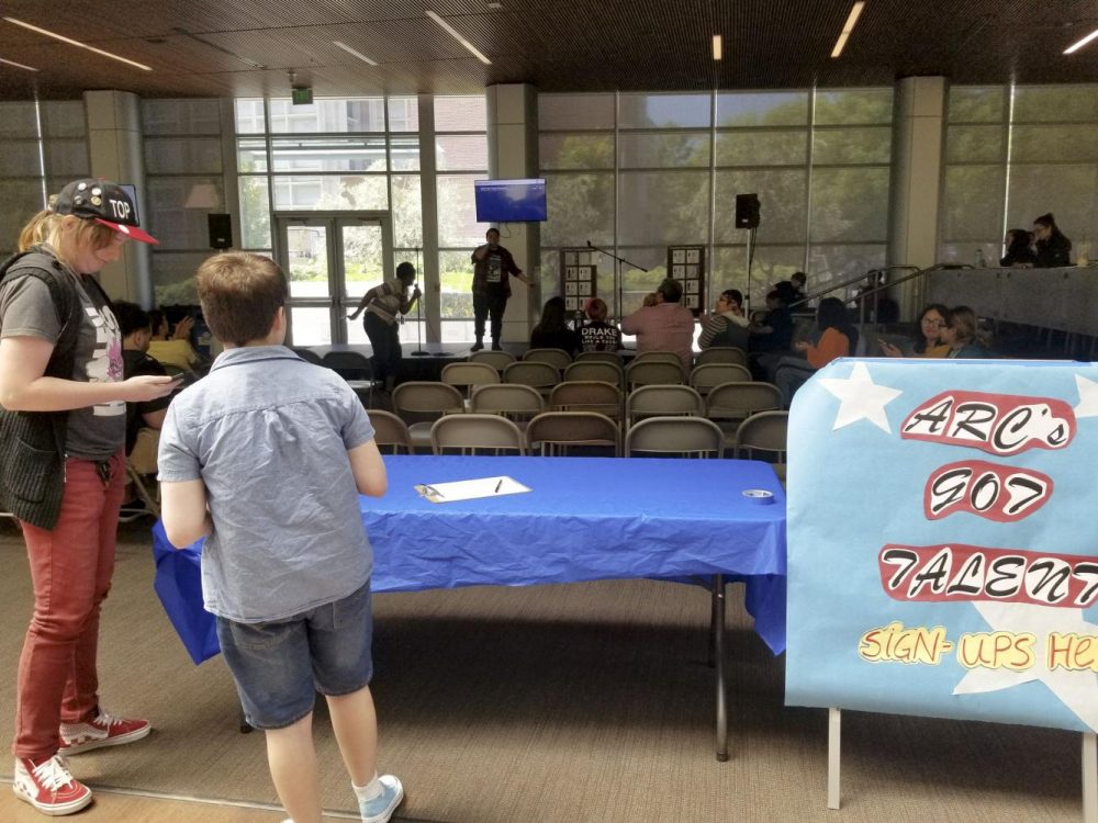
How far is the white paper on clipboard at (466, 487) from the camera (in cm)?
276.4
